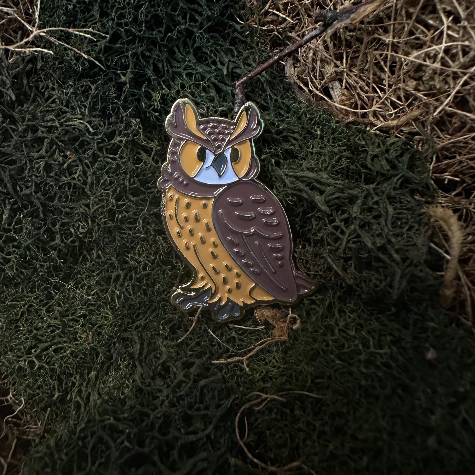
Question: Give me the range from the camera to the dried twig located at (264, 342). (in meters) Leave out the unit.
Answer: 0.082

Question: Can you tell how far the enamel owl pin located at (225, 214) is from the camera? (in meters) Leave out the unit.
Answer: 0.085

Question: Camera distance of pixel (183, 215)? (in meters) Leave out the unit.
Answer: 0.086

